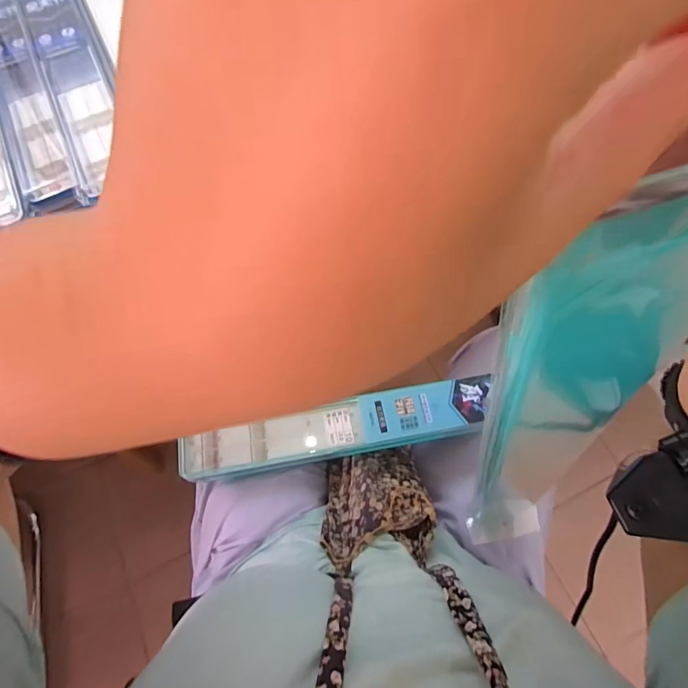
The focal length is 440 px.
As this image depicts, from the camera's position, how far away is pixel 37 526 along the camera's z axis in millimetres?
1089

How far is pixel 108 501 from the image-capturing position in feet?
3.62

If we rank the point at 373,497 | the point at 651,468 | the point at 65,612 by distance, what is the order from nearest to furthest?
the point at 651,468 → the point at 373,497 → the point at 65,612

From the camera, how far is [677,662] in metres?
0.23

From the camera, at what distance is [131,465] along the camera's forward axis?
3.693ft

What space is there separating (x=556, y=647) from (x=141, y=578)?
108.4 cm

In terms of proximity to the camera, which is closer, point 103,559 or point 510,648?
point 510,648

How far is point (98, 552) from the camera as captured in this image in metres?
1.08

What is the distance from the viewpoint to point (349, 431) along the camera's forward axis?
493 mm

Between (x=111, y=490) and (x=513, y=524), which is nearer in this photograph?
(x=513, y=524)

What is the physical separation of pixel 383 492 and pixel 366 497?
0.02 meters

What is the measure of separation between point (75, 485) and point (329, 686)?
1.13 meters

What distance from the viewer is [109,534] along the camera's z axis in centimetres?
109.0

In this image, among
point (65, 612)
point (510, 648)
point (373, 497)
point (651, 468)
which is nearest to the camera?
point (651, 468)

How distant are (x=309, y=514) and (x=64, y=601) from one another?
93.9cm

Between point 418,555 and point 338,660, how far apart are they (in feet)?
0.67

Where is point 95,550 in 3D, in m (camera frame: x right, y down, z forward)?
(-0.600, 0.504, 1.075)

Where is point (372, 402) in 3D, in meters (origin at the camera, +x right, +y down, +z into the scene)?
(0.032, 0.067, 0.489)

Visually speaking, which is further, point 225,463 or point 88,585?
point 88,585

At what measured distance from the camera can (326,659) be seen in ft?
0.79

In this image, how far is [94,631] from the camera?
101.2cm

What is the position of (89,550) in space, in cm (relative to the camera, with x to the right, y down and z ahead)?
(-61.3, 50.5, 107.3)

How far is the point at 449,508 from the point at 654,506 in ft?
1.08
